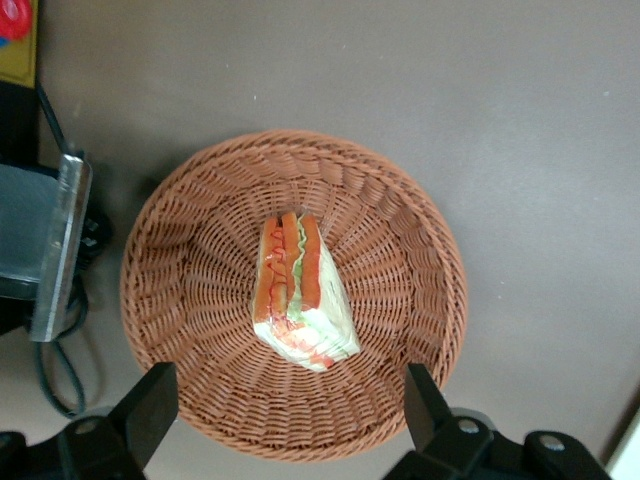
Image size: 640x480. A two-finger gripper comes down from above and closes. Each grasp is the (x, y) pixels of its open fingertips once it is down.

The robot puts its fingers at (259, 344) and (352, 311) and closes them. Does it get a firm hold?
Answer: Yes

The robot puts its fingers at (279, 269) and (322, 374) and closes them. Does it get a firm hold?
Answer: No

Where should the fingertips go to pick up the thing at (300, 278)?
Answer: [[254, 337], [350, 308]]

